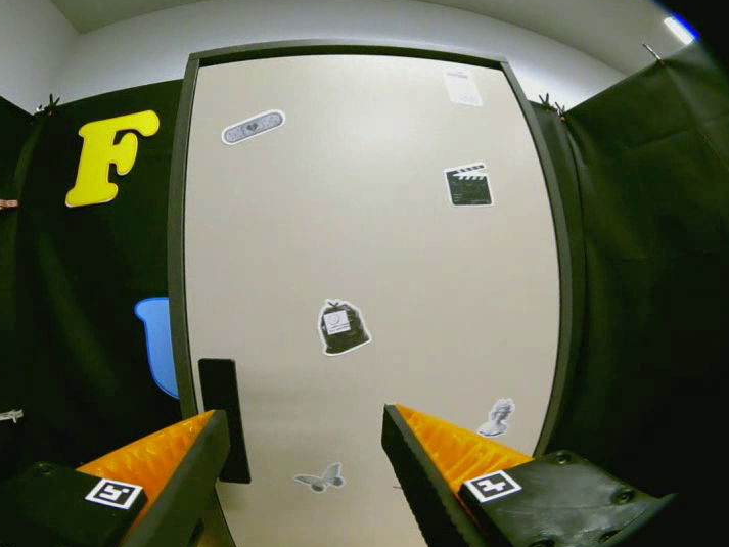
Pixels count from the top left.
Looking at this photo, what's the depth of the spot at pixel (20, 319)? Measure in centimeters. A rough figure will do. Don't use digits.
fifty centimetres
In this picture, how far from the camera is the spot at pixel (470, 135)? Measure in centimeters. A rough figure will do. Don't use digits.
twenty-seven centimetres
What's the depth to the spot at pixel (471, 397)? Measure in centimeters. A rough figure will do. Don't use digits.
twenty-five centimetres
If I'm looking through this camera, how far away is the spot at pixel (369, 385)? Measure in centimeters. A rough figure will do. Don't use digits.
twenty-five centimetres
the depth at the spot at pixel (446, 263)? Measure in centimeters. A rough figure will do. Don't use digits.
twenty-six centimetres
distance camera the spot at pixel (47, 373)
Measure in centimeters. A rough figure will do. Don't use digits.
fifty-two centimetres
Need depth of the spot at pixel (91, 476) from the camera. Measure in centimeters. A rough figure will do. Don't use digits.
five centimetres
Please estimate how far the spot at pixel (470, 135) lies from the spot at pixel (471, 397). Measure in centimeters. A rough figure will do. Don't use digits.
twenty-six centimetres
